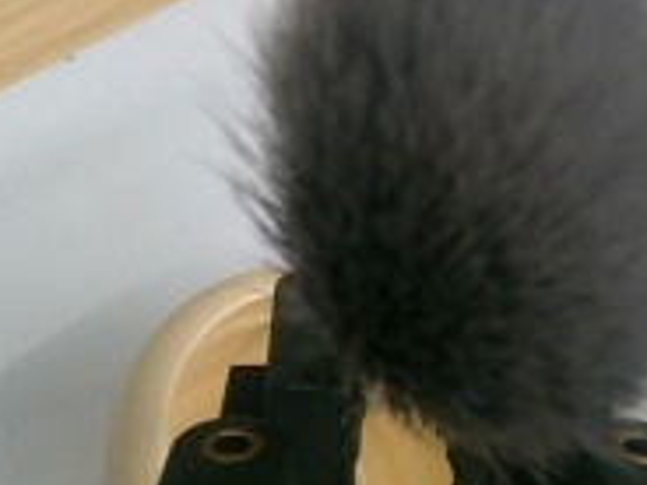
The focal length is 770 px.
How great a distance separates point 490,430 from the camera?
0.231 ft

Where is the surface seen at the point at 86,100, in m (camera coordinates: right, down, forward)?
(-0.103, -0.061, 0.334)

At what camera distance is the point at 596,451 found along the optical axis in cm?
7.2

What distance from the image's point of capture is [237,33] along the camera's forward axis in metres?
0.38

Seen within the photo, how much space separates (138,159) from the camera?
1.071 feet

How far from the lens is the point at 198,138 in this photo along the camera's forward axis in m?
0.34

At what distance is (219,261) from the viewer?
0.31 m

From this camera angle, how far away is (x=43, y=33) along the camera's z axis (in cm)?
37.5

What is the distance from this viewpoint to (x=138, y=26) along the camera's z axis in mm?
364

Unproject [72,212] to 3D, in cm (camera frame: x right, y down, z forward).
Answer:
(-10.0, -1.2, 30.6)

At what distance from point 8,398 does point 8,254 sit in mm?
57

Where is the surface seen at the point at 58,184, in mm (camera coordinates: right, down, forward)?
(-107, -23, 311)

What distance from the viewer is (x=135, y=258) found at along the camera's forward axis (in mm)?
303
